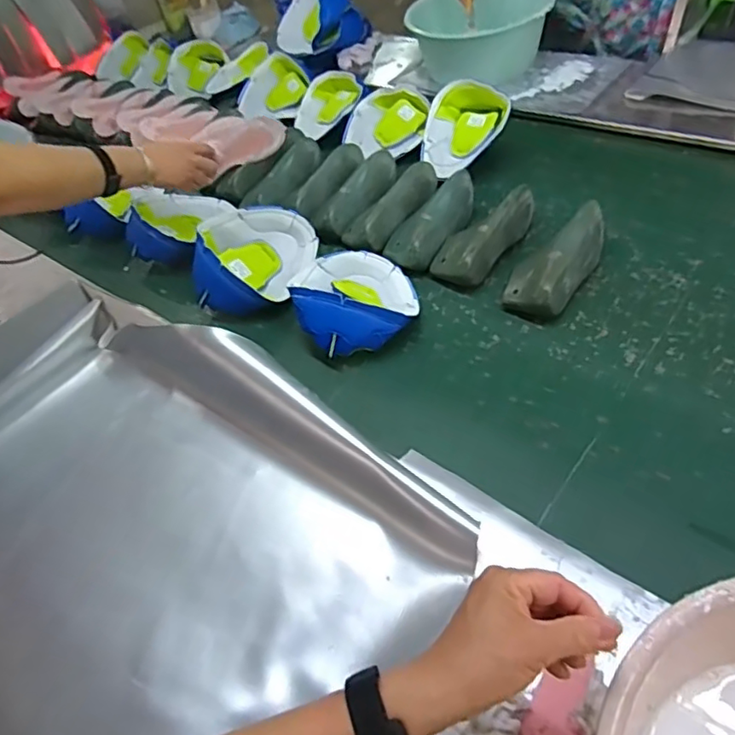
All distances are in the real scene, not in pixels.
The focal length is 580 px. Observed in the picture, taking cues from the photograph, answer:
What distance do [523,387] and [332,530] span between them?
0.31m

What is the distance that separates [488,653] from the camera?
0.35m

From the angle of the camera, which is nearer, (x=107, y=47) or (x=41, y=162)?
(x=41, y=162)

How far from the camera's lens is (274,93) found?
1399mm

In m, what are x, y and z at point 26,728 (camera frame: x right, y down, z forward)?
(-0.322, 0.341, 0.547)

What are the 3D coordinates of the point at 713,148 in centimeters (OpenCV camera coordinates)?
(60.9, -38.5, 102.2)

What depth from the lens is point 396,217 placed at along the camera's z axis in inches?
38.38

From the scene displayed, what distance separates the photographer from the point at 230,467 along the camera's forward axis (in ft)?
2.28

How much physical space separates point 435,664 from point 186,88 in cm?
162.5

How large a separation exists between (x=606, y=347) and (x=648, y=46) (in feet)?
2.96

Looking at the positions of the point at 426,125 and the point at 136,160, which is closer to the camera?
the point at 136,160

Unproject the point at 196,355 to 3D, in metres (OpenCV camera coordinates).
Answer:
(-0.220, -0.016, 0.746)

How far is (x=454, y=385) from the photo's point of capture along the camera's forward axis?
0.77 m

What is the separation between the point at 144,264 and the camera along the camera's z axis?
1.06 metres

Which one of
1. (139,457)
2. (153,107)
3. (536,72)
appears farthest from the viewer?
(153,107)

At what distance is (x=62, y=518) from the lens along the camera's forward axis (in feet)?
2.27

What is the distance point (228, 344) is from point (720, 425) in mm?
587

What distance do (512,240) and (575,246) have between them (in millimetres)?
133

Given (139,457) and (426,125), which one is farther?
(426,125)

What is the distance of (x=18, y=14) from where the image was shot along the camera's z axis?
5.522ft

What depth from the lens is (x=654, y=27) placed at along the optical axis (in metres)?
1.26

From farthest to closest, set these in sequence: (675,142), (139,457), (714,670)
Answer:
(675,142) > (139,457) > (714,670)

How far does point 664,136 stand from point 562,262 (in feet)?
1.52
